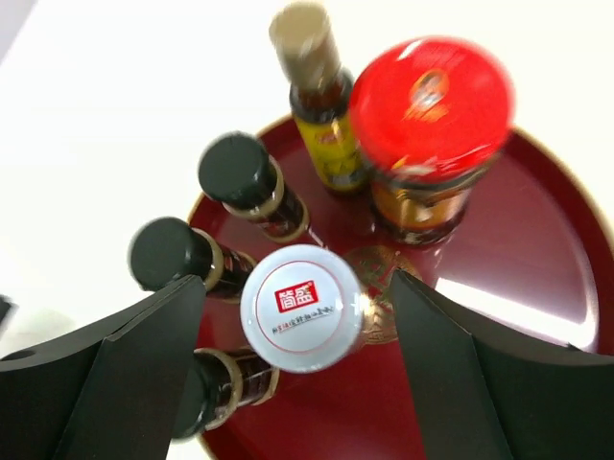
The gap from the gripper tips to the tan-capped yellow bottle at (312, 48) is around 96mm.
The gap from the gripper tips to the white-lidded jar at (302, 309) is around 38mm.
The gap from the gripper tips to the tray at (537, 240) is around 194mm.
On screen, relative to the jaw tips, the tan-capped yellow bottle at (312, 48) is higher.
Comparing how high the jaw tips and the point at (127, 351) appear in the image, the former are higher.
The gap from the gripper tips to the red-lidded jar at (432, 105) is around 89mm.
